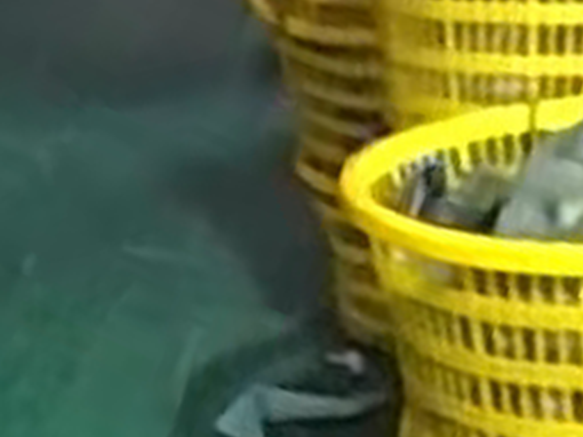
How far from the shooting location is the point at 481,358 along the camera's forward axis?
1478 mm

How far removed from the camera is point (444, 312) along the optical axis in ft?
4.868

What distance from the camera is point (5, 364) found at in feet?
8.879

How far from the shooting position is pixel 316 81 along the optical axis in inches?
94.09

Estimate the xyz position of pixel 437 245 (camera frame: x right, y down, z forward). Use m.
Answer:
(0.120, 0.023, 1.460)

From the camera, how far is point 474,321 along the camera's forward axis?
146.2 cm

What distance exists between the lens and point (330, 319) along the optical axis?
2592 millimetres

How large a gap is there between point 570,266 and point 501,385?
14.1 centimetres

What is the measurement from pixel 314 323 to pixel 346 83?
0.432m

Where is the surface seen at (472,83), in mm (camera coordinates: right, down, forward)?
(187, -140, 1852)

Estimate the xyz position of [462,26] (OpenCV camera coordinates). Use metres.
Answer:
(0.178, -0.199, 1.851)

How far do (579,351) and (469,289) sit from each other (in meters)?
0.101

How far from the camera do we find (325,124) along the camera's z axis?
8.125 feet

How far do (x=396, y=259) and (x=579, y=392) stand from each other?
192 mm

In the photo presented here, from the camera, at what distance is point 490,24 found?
6.023 ft

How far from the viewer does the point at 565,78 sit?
5.977 feet
